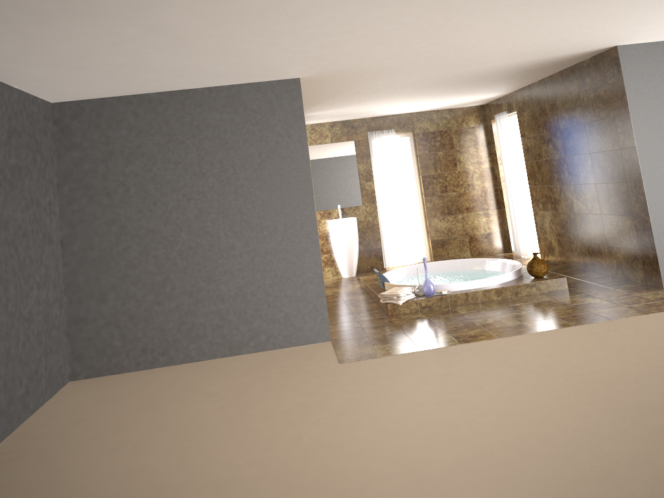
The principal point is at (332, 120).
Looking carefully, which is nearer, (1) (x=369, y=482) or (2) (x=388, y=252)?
(1) (x=369, y=482)

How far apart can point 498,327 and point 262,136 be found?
2.75 metres

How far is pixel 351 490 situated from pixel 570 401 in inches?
57.5

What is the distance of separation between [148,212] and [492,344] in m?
3.20

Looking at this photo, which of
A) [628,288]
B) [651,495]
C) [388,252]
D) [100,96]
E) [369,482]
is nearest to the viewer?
[651,495]

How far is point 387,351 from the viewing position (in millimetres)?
4641

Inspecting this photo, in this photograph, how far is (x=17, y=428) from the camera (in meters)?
3.94

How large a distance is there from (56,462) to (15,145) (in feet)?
7.49

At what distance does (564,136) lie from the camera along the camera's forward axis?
7116mm

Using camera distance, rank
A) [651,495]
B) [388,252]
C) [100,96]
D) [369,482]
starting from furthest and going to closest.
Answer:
[388,252] > [100,96] > [369,482] > [651,495]

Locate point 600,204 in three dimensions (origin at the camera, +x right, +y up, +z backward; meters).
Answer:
(3.11, -0.98, -6.48)

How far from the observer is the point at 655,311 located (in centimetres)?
483

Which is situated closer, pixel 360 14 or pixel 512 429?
pixel 512 429

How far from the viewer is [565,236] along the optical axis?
738cm

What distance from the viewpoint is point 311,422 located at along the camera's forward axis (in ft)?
11.2

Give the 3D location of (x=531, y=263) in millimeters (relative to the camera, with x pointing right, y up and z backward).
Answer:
(2230, -1605, -6268)

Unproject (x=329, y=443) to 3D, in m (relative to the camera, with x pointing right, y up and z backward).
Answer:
(-0.01, -1.78, -3.09)

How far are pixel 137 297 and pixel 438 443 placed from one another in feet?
10.4

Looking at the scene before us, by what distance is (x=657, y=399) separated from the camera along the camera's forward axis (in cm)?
313

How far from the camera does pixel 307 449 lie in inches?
121

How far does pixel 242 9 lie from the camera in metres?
3.33

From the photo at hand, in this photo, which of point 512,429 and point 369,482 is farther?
point 512,429

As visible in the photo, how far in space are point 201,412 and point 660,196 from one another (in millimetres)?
4773
